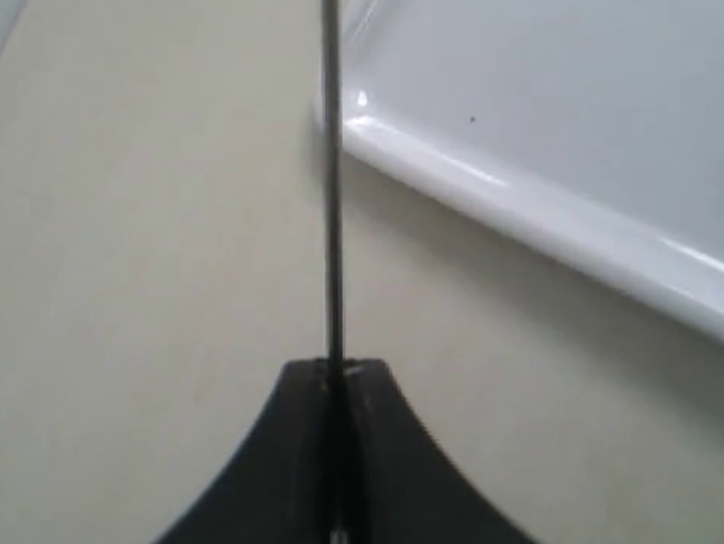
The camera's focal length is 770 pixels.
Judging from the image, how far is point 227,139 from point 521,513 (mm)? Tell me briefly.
Close to 164 mm.
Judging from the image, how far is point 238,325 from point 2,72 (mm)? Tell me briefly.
Close to 209 mm.
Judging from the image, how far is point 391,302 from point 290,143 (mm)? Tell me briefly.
Close to 73 mm.
